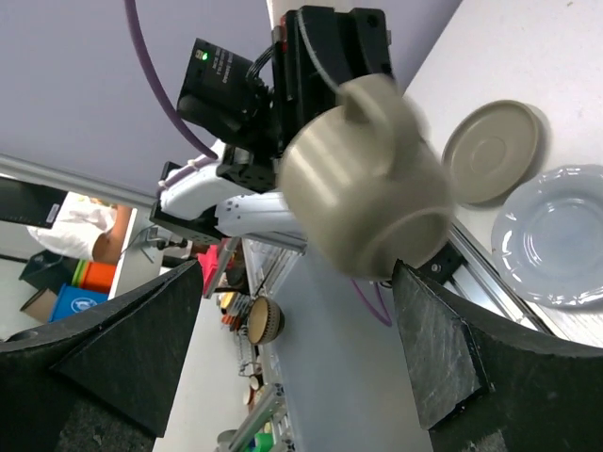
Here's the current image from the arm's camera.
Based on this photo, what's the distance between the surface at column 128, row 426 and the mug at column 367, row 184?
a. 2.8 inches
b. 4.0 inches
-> b
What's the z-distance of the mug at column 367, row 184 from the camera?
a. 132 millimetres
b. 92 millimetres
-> a
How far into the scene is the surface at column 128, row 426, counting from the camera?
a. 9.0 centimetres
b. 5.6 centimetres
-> a
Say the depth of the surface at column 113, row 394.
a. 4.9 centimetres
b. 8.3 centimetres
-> b
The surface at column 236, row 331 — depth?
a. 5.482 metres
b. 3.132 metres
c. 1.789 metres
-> b
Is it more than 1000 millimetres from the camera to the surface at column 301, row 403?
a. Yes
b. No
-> b
